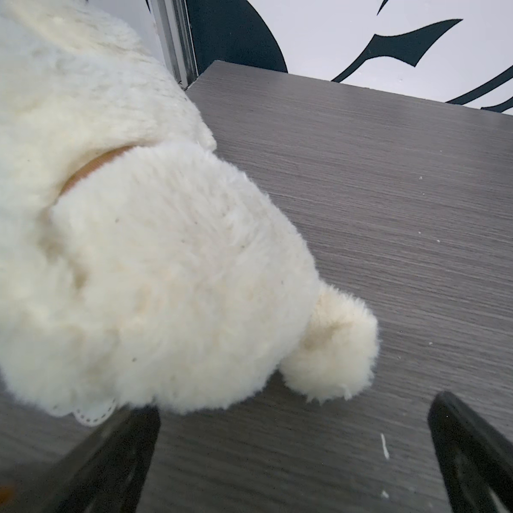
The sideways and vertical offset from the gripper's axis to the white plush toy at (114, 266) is 50 millimetres left and 46 millimetres up.
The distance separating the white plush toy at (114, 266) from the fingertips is 69 millimetres.
